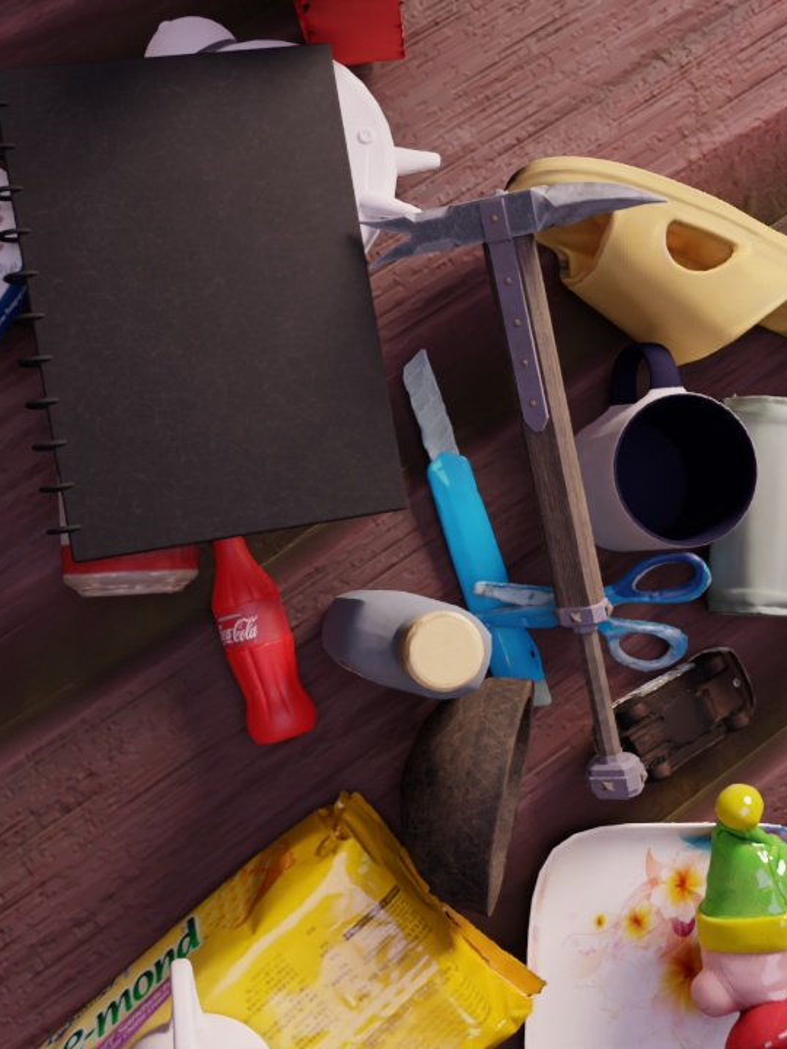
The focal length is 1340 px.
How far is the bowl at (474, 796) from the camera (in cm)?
68.6
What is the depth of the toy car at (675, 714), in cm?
75.1
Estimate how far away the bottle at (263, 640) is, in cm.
69.9
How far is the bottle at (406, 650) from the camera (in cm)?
65.5
